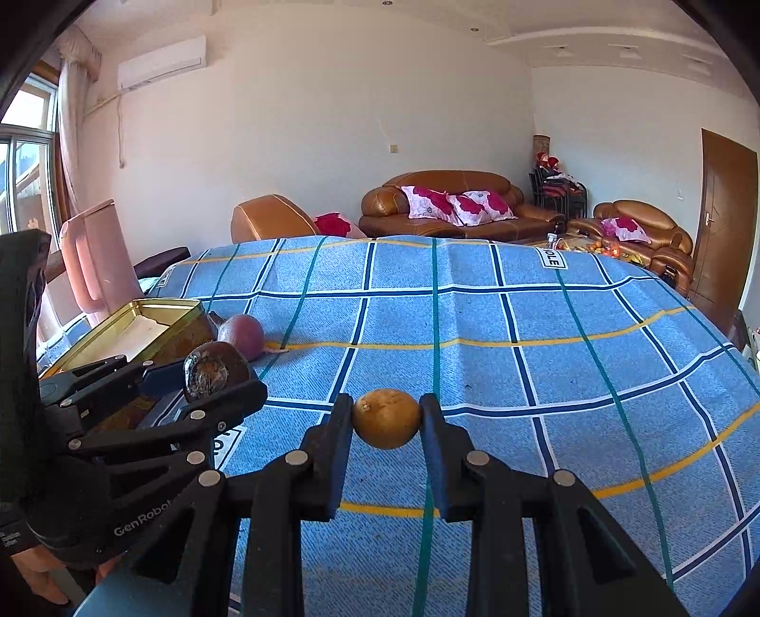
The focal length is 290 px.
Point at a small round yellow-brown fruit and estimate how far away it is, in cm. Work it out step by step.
Position in the image: (386, 416)
Edge pixels: (386, 388), (386, 449)
Size in the image = 449 - 388 = 61 px
Real size: about 2.3 cm
Distance from the camera = focal length * real size / size in the image = 290 * 2.3 / 61 = 10.9 cm
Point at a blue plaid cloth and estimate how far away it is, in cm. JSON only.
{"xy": [579, 365], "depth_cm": 21.6}
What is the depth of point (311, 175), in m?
2.29
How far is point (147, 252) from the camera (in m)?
1.83
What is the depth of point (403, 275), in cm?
33.4
